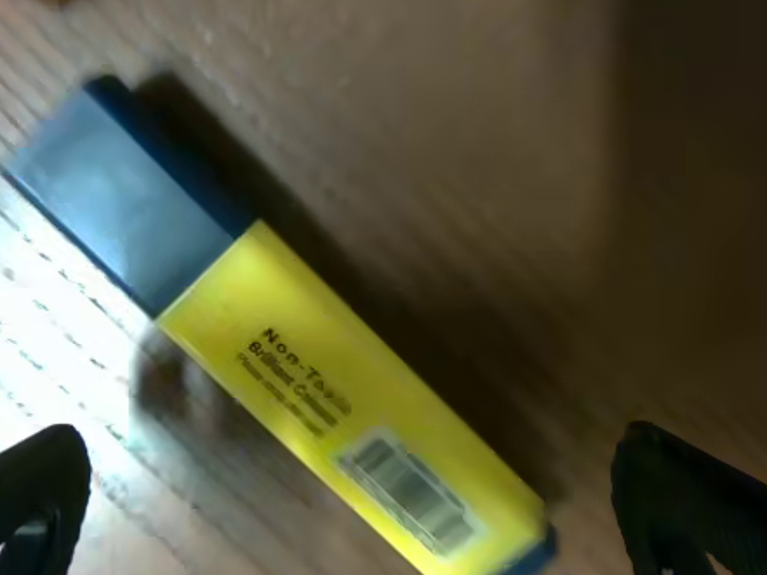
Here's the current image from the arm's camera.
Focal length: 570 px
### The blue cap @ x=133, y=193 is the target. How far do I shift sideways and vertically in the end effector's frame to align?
left: 1.3 inches; up: 1.8 inches

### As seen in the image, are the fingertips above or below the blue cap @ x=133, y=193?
below

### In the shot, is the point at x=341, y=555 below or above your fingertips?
below

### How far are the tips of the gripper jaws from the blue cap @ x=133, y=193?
2.2 inches

